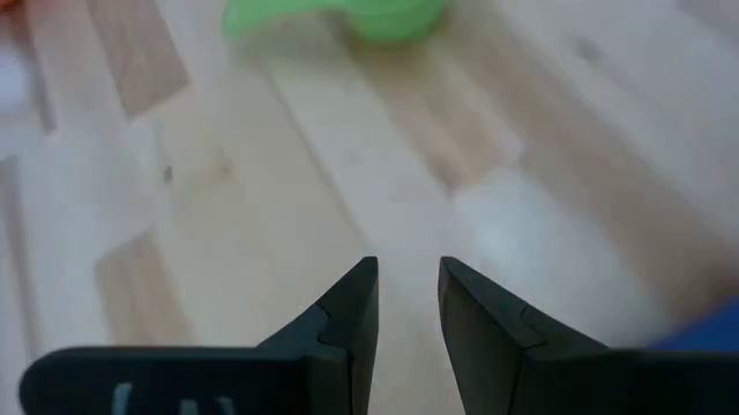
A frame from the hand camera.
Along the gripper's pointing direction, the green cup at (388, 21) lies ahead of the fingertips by 0.114 m.
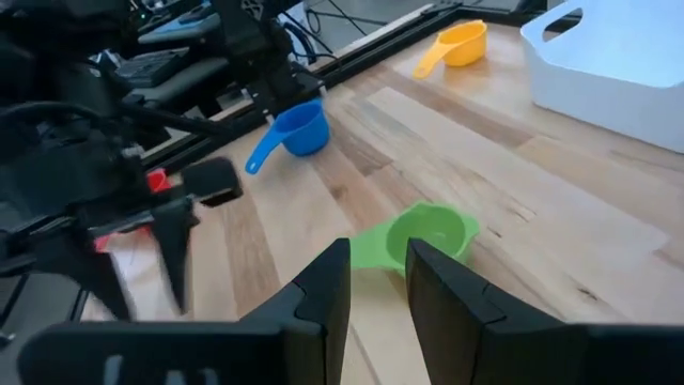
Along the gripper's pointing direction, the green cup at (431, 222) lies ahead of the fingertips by 0.168 m.
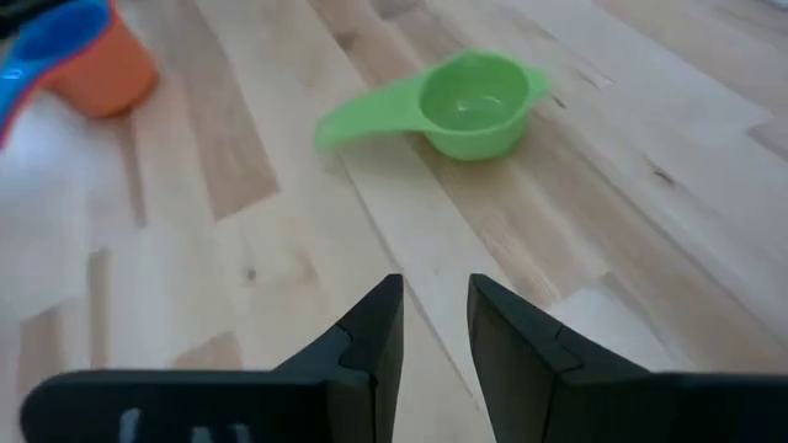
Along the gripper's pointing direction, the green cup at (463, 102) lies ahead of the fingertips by 0.169 m.
